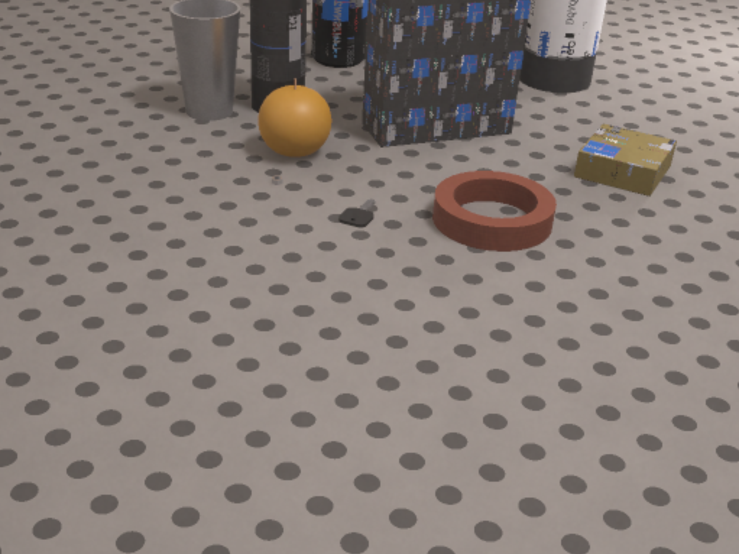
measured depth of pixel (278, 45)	105 centimetres.
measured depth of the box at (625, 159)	97 centimetres.
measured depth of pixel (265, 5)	103 centimetres.
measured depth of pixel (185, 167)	98 centimetres.
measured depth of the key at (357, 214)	90 centimetres.
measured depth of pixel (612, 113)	114 centimetres.
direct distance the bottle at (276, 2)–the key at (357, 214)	27 centimetres.
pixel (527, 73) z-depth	119 centimetres.
